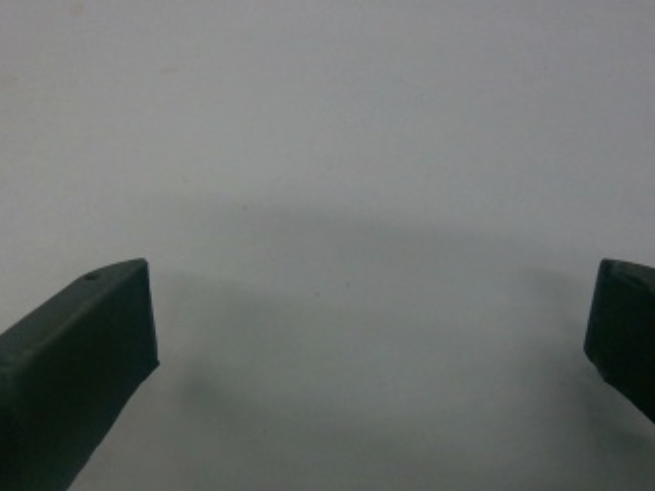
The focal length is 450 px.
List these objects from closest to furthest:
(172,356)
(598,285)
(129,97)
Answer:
(598,285) → (172,356) → (129,97)

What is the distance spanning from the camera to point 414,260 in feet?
0.38

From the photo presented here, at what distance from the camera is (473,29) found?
16.3 cm

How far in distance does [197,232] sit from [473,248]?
0.246ft

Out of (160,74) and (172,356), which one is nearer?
(172,356)

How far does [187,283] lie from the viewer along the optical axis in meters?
0.12

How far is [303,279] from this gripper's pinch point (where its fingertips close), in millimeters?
15

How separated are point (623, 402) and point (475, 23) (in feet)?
0.44

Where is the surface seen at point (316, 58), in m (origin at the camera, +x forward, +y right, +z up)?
(0.157, -0.004, 0.066)

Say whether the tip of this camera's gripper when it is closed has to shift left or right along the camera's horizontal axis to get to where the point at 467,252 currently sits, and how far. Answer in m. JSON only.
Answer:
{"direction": "right", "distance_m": 0.028}

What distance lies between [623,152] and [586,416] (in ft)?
0.27

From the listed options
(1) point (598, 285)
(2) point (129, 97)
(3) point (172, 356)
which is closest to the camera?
(1) point (598, 285)

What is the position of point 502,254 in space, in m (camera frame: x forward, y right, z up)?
(0.117, 0.046, -0.002)

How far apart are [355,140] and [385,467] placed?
91 mm

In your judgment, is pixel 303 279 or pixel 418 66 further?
pixel 418 66

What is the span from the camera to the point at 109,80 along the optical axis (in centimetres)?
15.5

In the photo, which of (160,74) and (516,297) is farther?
(160,74)

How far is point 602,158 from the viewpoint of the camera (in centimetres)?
13.1

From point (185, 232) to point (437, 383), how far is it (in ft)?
0.25

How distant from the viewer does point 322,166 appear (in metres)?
0.13

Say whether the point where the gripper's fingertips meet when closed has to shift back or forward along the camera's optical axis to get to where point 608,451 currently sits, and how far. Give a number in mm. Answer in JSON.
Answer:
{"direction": "back", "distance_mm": 19}

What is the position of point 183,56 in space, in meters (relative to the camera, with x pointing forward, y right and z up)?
(0.160, -0.052, 0.068)

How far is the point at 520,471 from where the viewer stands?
92 millimetres

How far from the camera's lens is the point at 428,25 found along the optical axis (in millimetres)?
164

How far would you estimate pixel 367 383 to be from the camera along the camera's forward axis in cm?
10.1

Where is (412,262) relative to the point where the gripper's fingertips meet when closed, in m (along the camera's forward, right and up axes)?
(0.004, 0.013, 0.002)

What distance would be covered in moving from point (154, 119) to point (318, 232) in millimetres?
69
